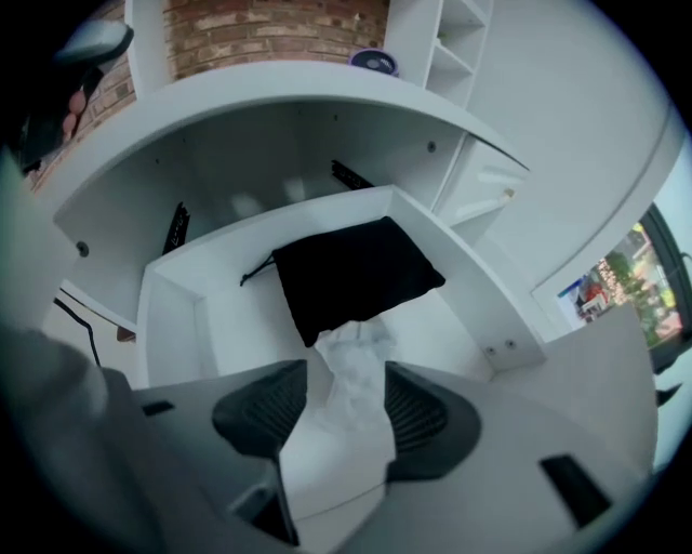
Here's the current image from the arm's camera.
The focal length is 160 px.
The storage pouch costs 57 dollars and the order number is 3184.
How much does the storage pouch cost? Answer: The storage pouch costs 57 dollars.
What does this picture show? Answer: A gripper holds a crumpled whitish item over a white drawer that has a black drawstring pouch in it, with a brick wall in the background.
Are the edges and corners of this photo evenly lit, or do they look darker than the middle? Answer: The edges and corners are darker than the middle, with black in the corners.
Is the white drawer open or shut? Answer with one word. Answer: Open
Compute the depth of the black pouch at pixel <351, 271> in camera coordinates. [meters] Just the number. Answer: 0.176
